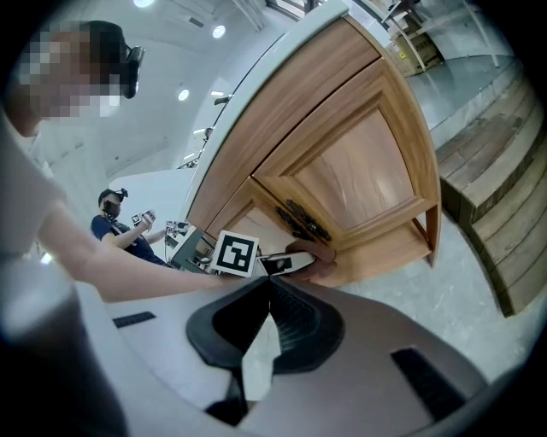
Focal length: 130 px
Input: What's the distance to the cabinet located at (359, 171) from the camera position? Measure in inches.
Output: 7.2 in from the camera.
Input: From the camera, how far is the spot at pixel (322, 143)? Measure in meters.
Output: About 0.168 m.
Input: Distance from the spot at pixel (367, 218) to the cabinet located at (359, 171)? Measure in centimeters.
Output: Roughly 10.8 cm in a straight line.
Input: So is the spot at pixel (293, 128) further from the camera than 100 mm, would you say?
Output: Yes.
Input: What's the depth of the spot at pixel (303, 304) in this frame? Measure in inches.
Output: It's roughly 2.6 in from the lens.
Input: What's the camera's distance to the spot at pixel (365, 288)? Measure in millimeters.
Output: I'd estimate 463 mm.
